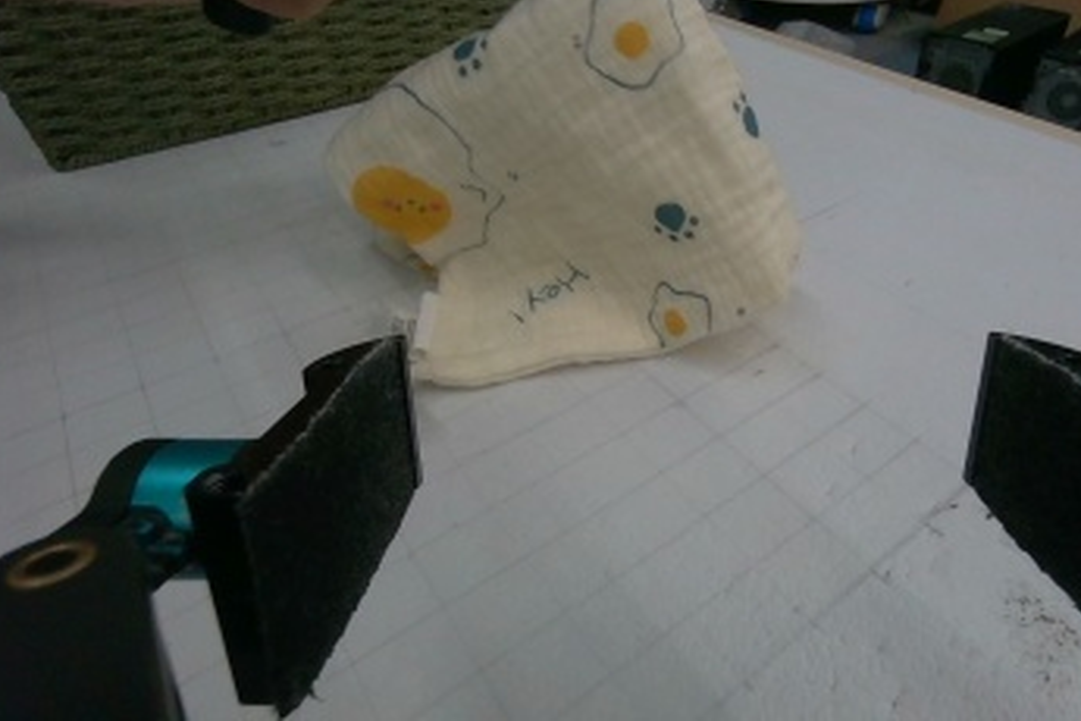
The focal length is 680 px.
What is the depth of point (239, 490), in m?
0.063
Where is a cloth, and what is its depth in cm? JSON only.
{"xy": [553, 161], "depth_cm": 22.5}
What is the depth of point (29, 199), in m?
0.337
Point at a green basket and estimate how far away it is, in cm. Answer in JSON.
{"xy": [130, 83], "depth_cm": 35.3}
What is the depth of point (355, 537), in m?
0.082
